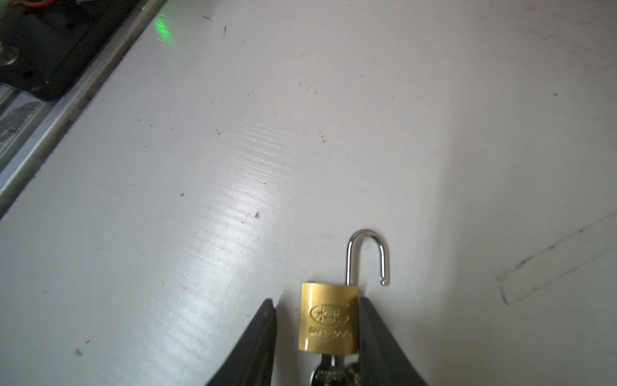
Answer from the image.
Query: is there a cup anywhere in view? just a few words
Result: no, there's no cup
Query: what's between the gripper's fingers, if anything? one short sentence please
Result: a small brass padlock is between the gripper's fingers.
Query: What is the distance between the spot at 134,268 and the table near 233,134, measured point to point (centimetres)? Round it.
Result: 8
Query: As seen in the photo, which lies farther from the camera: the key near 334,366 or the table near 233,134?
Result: table
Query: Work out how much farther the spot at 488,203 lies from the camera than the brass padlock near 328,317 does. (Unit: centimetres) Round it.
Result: 2
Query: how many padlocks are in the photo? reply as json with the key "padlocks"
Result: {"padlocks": 1}
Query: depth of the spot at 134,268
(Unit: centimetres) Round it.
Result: 11
